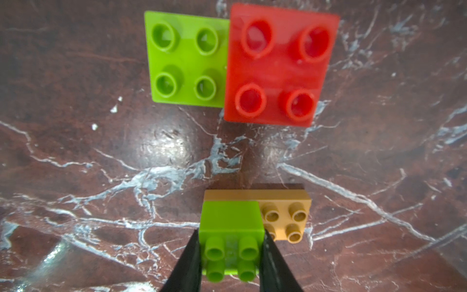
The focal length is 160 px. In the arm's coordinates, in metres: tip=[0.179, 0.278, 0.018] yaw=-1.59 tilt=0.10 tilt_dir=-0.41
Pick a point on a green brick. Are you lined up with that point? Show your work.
Green brick: at (231, 219)
Where the gripper would land: (230, 236)
Error right in the picture ≈ 0.001 m
Error up in the picture ≈ 0.016 m
Picture right, in the arm's axes = (cos(yaw), sin(yaw)) = (cos(-1.59), sin(-1.59)) = (-0.019, -1.000)
Picture up, in the arm's axes = (-sin(yaw), cos(yaw)) = (1.000, -0.019)
Move = error right × picture right + error up × picture up = 0.001 × (-0.019, -1.000) + 0.016 × (1.000, -0.019) = (0.016, -0.001) m
Goal = tip + move = (0.179, 0.278) + (0.016, -0.001) = (0.195, 0.277) m
Length of the move = √(0.016² + (-0.001)²) = 0.016 m
Lined up (within 0.02 m)? 0.016 < 0.02, so yes
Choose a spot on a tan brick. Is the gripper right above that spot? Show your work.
Tan brick: at (285, 214)
Where the gripper would land: (230, 236)
Error right in the picture ≈ 0.034 m
Error up in the picture ≈ 0.008 m
Picture right, in the arm's axes = (cos(yaw), sin(yaw)) = (cos(-1.59), sin(-1.59)) = (-0.019, -1.000)
Picture up, in the arm's axes = (-sin(yaw), cos(yaw)) = (1.000, -0.019)
Move = error right × picture right + error up × picture up = 0.034 × (-0.019, -1.000) + 0.008 × (1.000, -0.019) = (0.007, -0.034) m
Goal = tip + move = (0.179, 0.278) + (0.007, -0.034) = (0.186, 0.244) m
Length of the move = √(0.007² + (-0.034)²) = 0.035 m
Lined up (within 0.02 m)? 0.035 ≥ 0.02, so no
